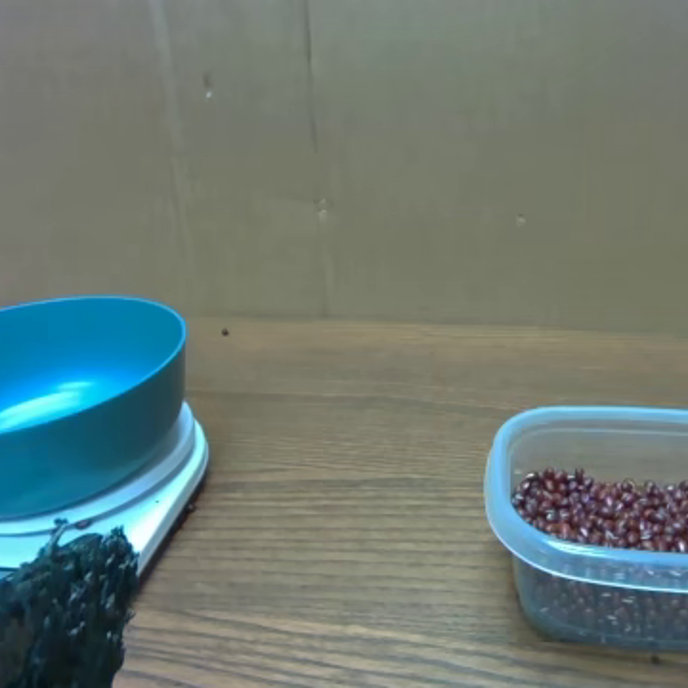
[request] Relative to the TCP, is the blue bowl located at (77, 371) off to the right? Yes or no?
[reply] No
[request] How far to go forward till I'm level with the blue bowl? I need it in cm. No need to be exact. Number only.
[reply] 30
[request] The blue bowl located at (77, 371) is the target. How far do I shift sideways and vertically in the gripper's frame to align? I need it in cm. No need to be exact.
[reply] 25 left / 12 down
